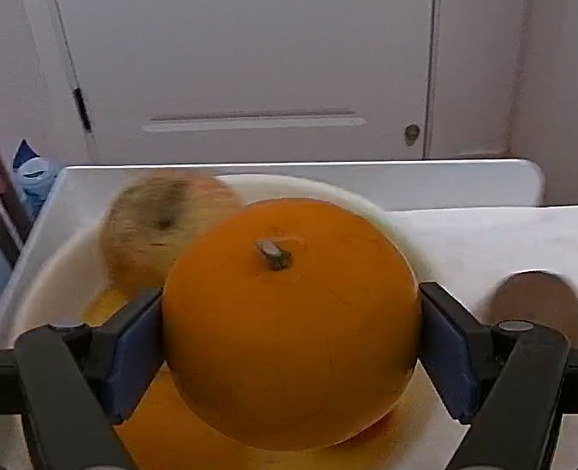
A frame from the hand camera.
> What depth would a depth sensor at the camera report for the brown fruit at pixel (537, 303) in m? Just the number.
0.279
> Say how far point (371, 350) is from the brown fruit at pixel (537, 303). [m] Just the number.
0.182
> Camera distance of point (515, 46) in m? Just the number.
1.236
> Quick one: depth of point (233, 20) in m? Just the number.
1.224
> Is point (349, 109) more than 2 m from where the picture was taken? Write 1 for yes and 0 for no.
0
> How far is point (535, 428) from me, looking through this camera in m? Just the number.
0.074
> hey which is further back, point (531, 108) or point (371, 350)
point (531, 108)
